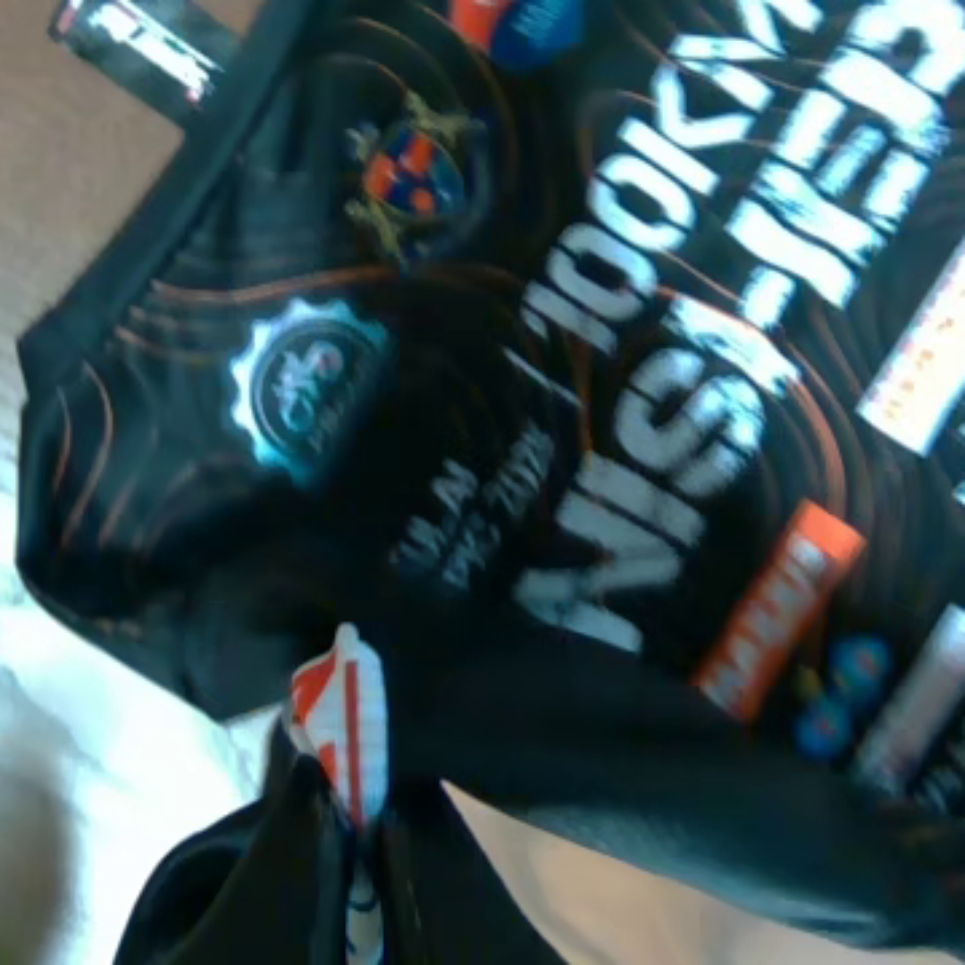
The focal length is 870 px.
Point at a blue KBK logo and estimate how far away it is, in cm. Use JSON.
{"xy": [306, 365], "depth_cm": 26.7}
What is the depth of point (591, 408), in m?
0.28
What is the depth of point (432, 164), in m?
0.26
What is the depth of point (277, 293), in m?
0.26
